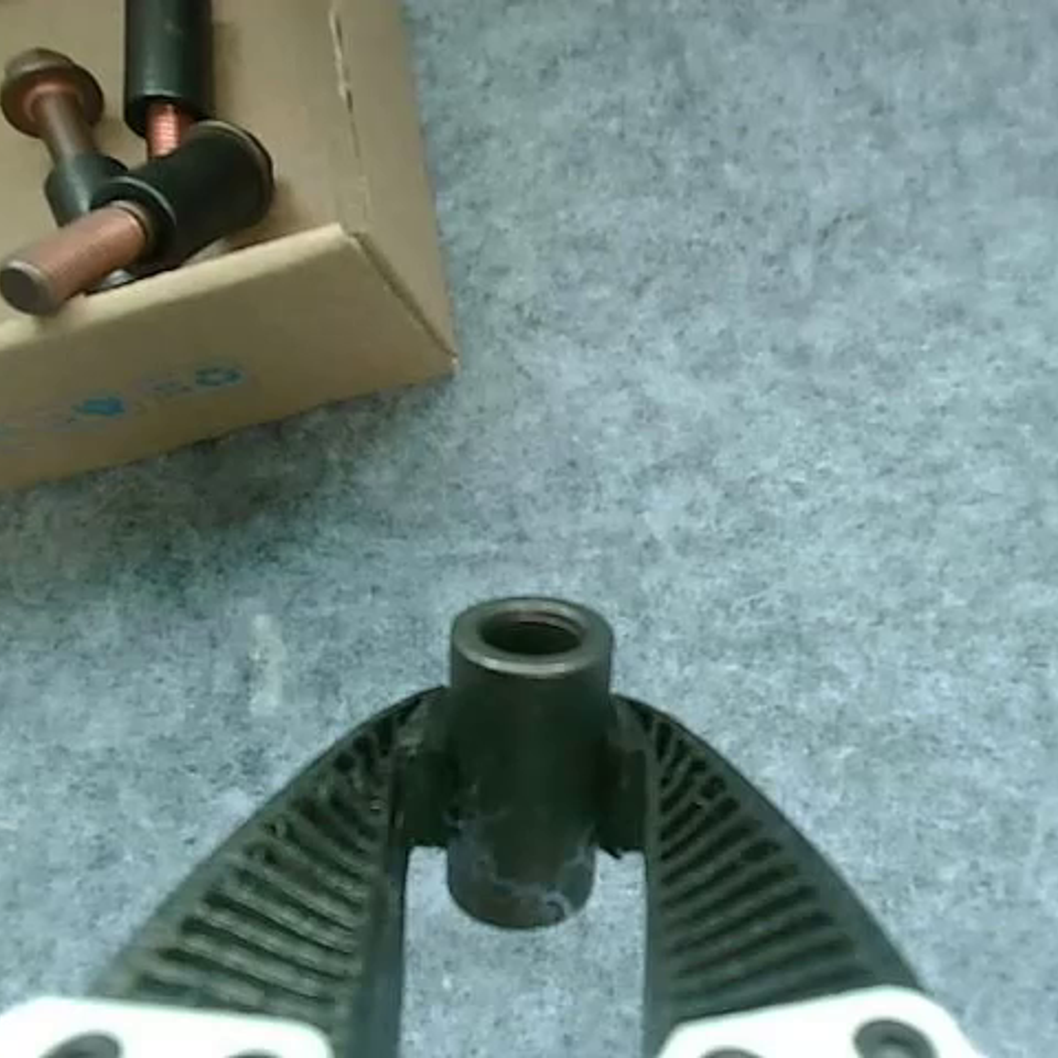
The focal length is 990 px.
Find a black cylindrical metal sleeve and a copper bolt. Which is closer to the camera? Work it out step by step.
Black cylindrical metal sleeve: at (208, 188), depth ≈ 18.7 cm
Copper bolt: at (111, 236), depth ≈ 16.6 cm
Depths: 16.6 < 18.7
Closer: copper bolt
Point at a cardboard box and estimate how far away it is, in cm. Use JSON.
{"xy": [307, 314], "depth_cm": 16.5}
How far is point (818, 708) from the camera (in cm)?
17.0
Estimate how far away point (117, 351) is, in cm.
16.4
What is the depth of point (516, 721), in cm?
10.4
